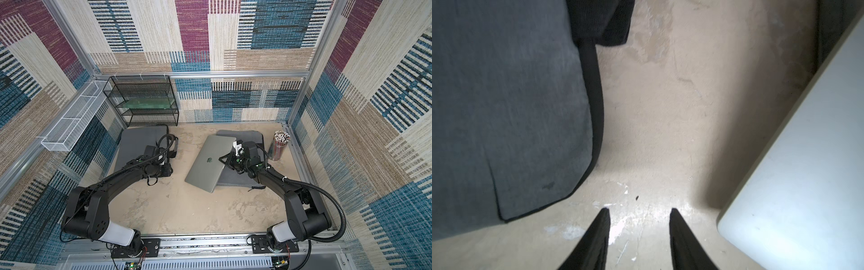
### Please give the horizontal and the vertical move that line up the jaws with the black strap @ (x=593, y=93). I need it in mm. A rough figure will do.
Left by 41 millimetres and up by 57 millimetres.

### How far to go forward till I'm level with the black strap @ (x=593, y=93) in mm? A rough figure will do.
64 millimetres.

